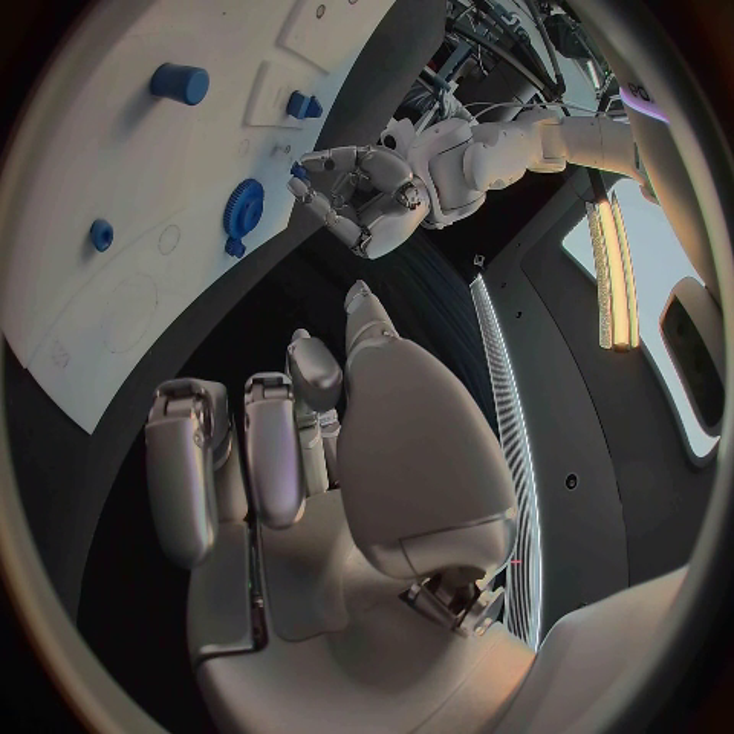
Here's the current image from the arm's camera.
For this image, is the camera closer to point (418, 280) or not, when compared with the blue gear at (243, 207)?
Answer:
No
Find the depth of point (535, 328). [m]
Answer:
Around 1.840 m
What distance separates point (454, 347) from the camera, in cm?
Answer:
Around 150.7 cm
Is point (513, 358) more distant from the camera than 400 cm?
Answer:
No
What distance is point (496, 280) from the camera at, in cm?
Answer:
Around 253.8 cm
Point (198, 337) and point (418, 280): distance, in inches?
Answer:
Around 58.6 in
